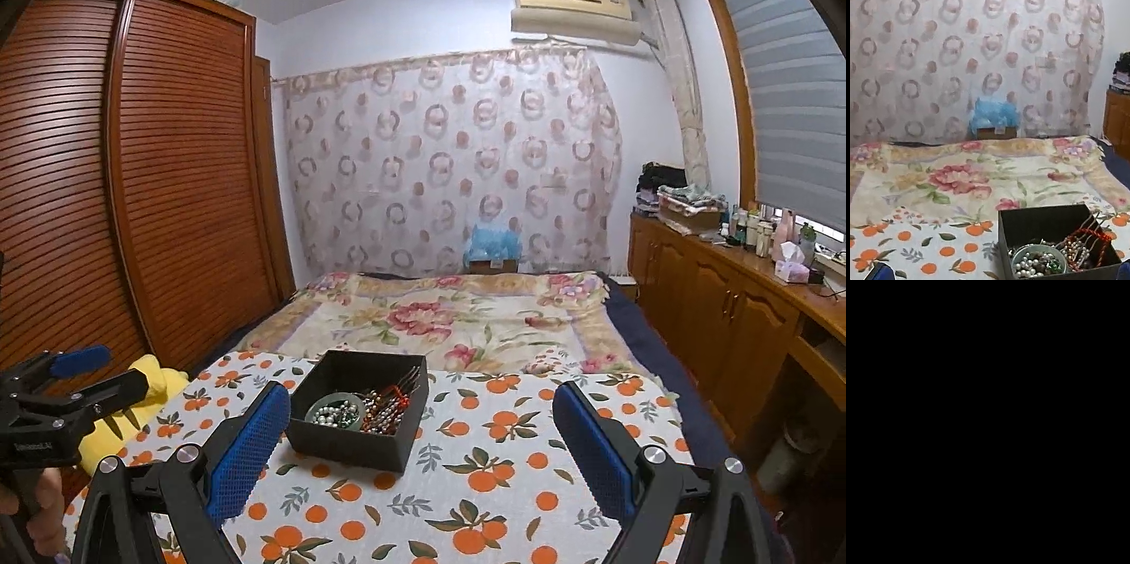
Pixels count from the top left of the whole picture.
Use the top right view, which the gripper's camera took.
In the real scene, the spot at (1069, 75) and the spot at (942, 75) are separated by 3.3 feet, point to point.
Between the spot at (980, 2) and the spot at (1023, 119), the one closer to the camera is the spot at (980, 2).
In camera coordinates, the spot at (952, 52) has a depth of 6.8 feet.
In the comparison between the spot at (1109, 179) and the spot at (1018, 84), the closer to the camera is the spot at (1109, 179).
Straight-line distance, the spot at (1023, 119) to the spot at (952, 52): 2.6 feet.
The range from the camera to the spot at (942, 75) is 6.9 feet.
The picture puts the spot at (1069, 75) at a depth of 7.2 feet.
